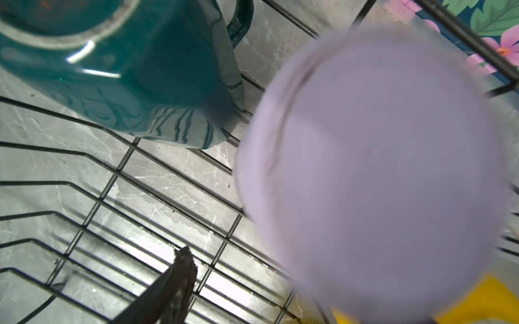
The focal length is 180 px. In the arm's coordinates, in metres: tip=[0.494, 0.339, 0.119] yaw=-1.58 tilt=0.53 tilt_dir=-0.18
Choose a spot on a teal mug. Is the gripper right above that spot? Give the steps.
Teal mug: pixel (126, 70)
Going straight down, the gripper lands at: (260, 214)
Offset right in the picture ≈ -0.046 m
Offset up in the picture ≈ 0.070 m
Picture right, in the arm's axes = (cos(yaw), sin(yaw)) = (cos(-1.58), sin(-1.58)) = (-0.009, -1.000)
Picture up, in the arm's axes = (-sin(yaw), cos(yaw)) = (1.000, -0.009)
Move = offset right × picture right + offset up × picture up = -0.046 × (-0.009, -1.000) + 0.070 × (1.000, -0.009) = (0.070, 0.045) m
Goal = tip + move = (0.494, 0.339) + (0.070, 0.045) = (0.564, 0.384) m
Length of the move = √(0.070² + 0.045²) = 0.083 m
Lined up (within 0.02 m)? 0.083 ≥ 0.02, so no
